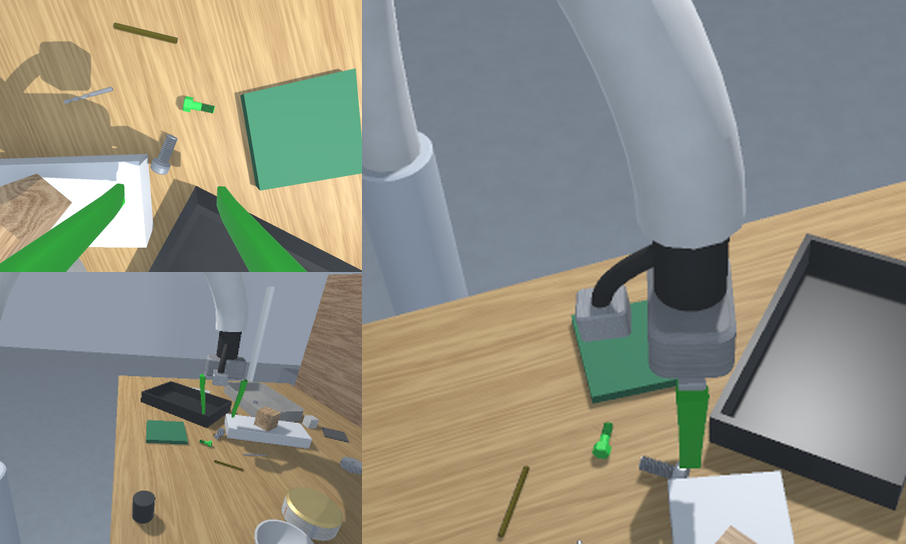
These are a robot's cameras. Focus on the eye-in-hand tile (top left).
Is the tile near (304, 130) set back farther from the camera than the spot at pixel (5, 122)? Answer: No
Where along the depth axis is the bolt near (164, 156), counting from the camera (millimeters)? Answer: 138 mm
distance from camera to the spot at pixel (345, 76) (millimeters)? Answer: 124 mm
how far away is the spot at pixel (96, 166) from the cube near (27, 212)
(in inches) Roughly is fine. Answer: 2 in
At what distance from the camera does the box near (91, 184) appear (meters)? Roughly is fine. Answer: 0.13 m
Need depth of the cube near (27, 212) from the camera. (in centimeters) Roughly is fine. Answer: 11 cm
